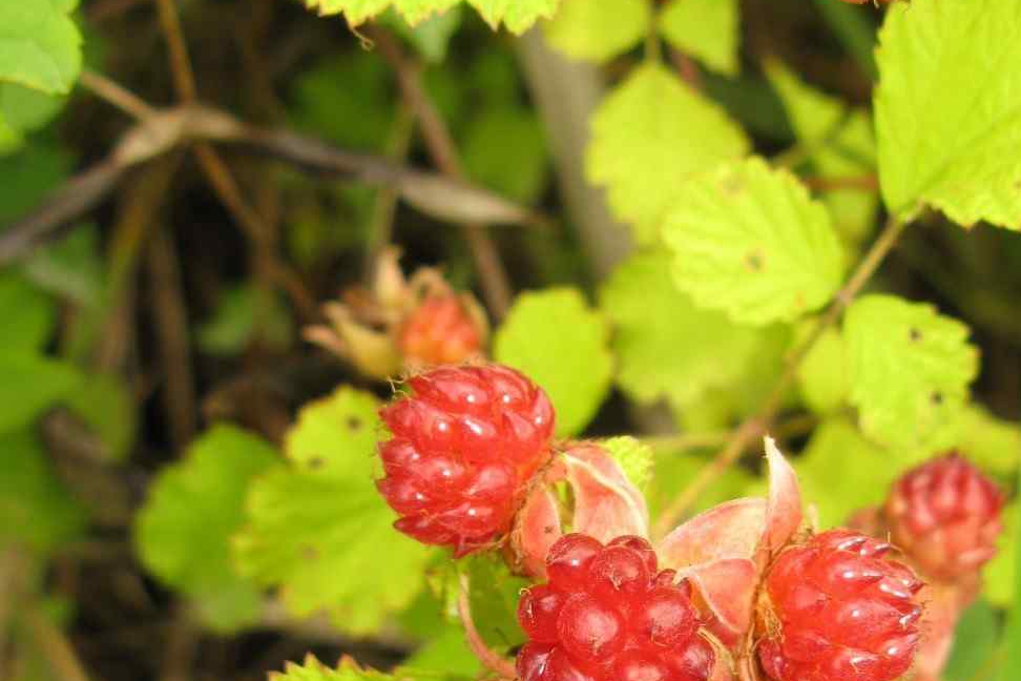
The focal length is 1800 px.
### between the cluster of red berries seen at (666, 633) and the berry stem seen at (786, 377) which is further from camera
the berry stem

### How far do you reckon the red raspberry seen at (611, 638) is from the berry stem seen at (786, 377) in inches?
about 1.8 inches

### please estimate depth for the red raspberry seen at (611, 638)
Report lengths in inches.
about 4.1 inches

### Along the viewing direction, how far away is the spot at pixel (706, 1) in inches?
about 6.7 inches

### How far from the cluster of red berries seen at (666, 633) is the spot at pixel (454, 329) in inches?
about 2.2 inches

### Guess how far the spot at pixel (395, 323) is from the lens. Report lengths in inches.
about 6.2 inches

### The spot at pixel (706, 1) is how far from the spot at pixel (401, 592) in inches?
about 2.5 inches

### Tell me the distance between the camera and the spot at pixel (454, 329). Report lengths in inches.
about 6.0 inches

